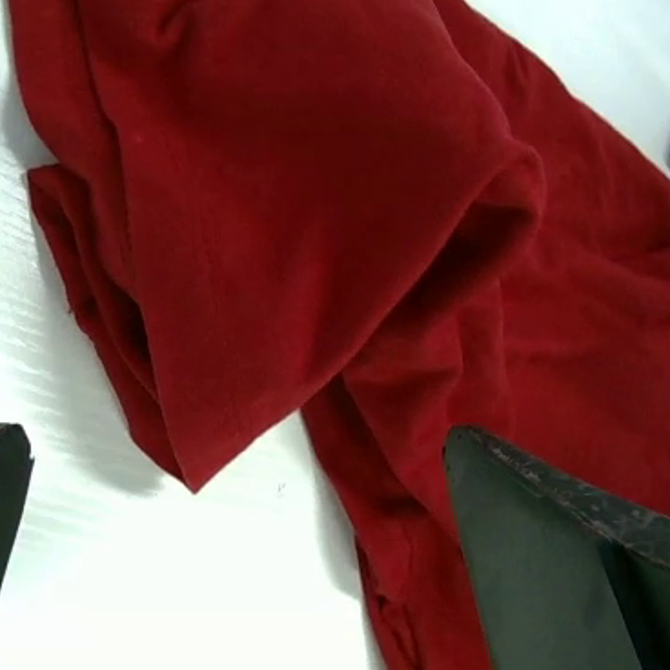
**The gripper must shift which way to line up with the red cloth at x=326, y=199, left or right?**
Confirmed: right.

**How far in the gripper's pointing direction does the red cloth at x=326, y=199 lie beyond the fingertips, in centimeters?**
The red cloth at x=326, y=199 is 8 centimeters ahead.

